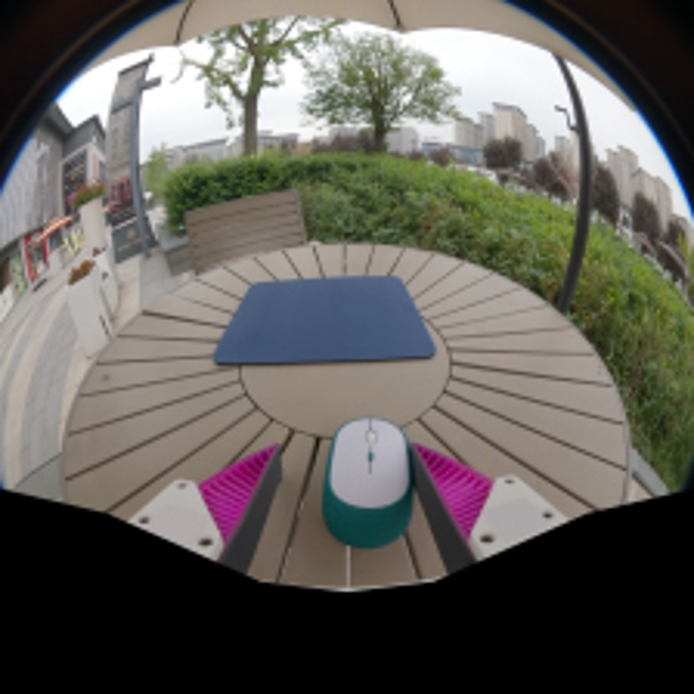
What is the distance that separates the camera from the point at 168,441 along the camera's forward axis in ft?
0.65

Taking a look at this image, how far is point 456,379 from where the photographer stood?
0.27 meters

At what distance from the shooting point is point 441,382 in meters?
0.26

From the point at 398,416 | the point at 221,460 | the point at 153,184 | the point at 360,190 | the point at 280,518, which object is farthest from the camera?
the point at 153,184

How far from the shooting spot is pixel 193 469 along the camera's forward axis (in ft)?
0.59

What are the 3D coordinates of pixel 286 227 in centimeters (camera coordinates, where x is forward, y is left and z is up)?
(98.8, 24.1, 47.0)

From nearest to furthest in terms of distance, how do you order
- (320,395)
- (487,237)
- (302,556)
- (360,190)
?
1. (302,556)
2. (320,395)
3. (487,237)
4. (360,190)

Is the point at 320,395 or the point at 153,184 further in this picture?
the point at 153,184

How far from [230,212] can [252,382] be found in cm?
89.2

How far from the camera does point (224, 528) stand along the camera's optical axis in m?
0.07

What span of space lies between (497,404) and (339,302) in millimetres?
248

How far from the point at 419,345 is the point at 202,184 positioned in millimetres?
3311

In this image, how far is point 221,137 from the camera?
3.44m

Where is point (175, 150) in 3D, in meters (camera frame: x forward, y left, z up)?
(3.057, 3.112, 3.533)

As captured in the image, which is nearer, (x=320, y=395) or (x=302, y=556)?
(x=302, y=556)

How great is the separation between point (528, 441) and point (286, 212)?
107.7cm

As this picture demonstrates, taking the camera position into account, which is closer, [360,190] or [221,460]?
[221,460]

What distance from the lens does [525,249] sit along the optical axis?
1.20 meters

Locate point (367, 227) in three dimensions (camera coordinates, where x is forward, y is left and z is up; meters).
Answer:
(2.140, -0.167, 0.999)

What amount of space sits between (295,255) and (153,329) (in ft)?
1.10

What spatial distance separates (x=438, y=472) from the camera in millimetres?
119

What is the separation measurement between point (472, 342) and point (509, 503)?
26.2 centimetres

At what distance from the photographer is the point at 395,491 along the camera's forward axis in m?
0.13
